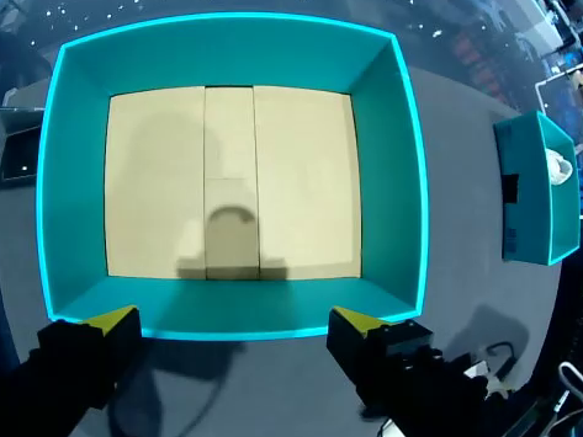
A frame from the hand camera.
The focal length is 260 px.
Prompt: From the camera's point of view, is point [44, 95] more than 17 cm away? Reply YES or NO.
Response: YES

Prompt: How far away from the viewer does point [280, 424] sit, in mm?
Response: It's roughly 349 mm from the lens.

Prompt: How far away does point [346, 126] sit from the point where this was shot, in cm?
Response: Roughly 35.2 cm from the viewpoint.

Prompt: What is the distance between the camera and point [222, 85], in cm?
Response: 31.4 cm or so.

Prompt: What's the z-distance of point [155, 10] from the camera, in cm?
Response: It's roughly 29.6 cm from the lens.

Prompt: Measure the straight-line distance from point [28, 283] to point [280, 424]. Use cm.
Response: My estimate is 49.9 cm.

